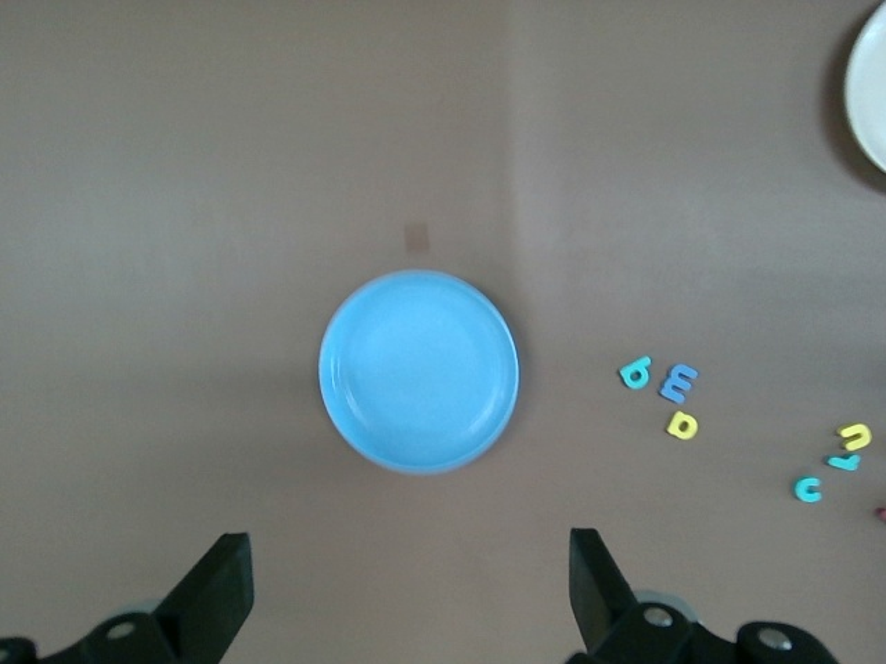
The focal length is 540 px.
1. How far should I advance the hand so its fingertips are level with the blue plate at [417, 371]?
38.4 cm
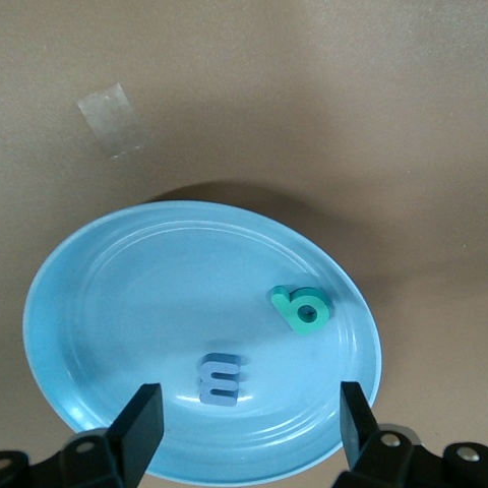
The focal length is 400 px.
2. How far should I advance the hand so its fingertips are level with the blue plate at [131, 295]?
6.0 cm
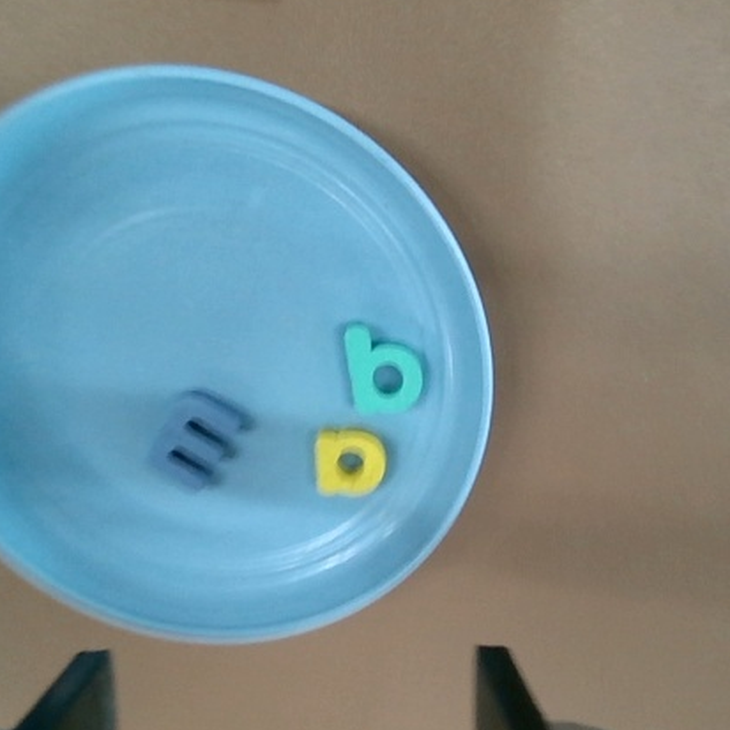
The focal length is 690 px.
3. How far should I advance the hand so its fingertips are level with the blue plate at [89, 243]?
7.4 cm
